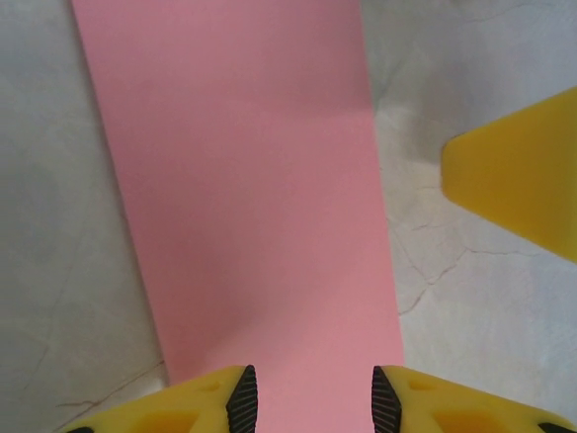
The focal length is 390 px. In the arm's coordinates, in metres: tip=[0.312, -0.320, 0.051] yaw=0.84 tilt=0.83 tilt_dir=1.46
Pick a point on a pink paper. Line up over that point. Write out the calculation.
Pink paper: at (235, 101)
Spot straight below the gripper: (246, 357)
Gap right in the picture: about -0.004 m
Gap up in the picture: about 0.074 m
Picture right, in the arm's axes = (cos(yaw), sin(yaw)) = (cos(0.84), sin(0.84)) = (0.667, 0.745)
Picture up, in the arm's axes = (-sin(yaw), cos(yaw)) = (-0.745, 0.667)
Move = gap right * picture right + gap up * picture up = -0.004 * (0.667, 0.745) + 0.074 * (-0.745, 0.667) = (-0.058, 0.046) m
New position = tip + move = (0.312, -0.320) + (-0.058, 0.046) = (0.254, -0.274) m
Distance to move = sqrt((-0.058)^2 + 0.046^2) = 0.074 m
Lined up before moving (within 0.02 m)? 0.074 >= 0.02, so no
